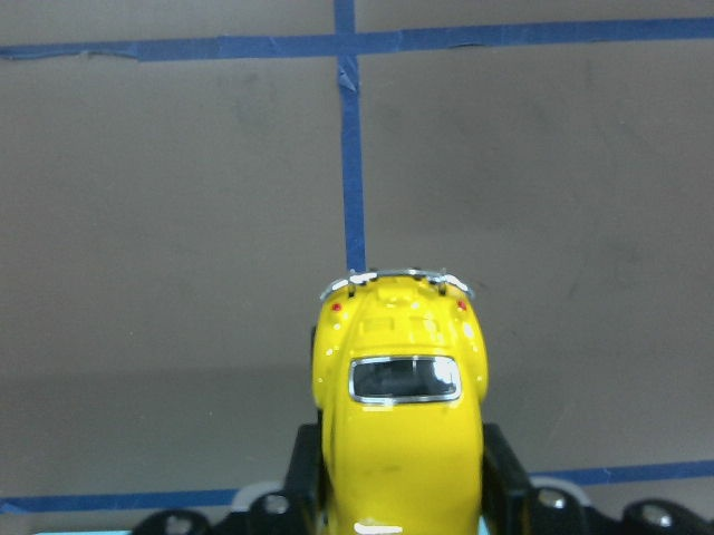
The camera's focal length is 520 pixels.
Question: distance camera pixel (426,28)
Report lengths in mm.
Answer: Maybe 253 mm.

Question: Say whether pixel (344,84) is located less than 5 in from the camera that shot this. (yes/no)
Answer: no

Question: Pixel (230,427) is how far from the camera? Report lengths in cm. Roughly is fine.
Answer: Estimated at 28 cm.

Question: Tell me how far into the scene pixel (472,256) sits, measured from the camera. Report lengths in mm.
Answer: About 270 mm from the camera.

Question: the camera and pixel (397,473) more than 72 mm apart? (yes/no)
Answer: yes

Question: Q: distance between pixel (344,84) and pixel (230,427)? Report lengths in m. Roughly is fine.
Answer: 0.19 m or so.

